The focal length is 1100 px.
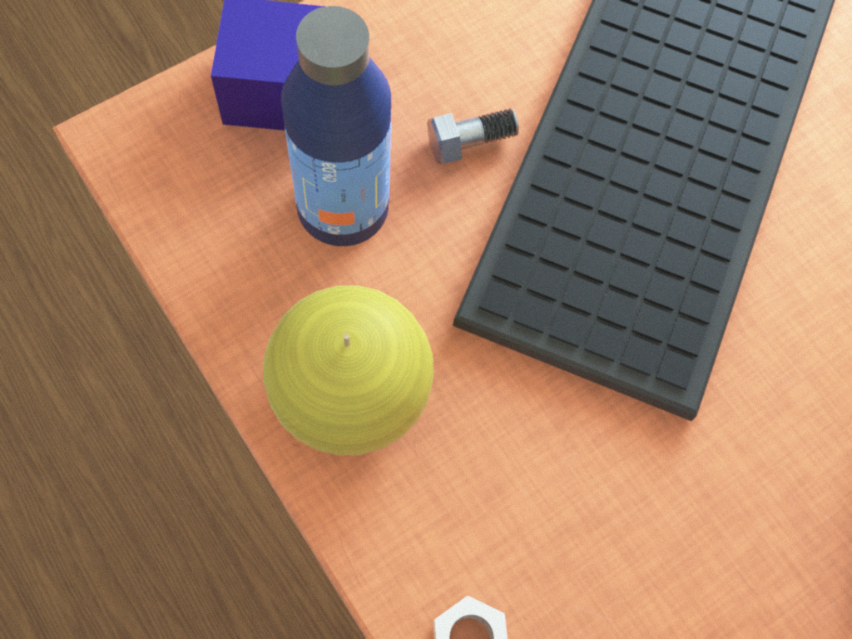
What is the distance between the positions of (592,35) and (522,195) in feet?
0.363

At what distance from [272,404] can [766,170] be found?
0.295 meters

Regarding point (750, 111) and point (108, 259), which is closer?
point (750, 111)

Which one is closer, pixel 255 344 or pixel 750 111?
pixel 255 344

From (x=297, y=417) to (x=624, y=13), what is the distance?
30.5cm

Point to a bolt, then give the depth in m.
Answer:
[468, 132], 0.590 m

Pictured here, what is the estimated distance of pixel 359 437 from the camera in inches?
19.42

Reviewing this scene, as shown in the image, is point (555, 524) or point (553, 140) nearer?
point (555, 524)

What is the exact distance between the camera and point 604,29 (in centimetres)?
62.0

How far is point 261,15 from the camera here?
0.577 meters

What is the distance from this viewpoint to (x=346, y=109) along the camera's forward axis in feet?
1.549

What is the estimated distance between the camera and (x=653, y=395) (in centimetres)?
54.8

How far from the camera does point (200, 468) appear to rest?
1226 millimetres

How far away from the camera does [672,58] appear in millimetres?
615

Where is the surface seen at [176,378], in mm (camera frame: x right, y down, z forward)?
(-285, 67, 1261)

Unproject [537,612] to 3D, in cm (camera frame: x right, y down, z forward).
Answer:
(5.3, 13.8, 52.1)

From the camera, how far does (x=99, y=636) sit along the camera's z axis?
3.796 ft
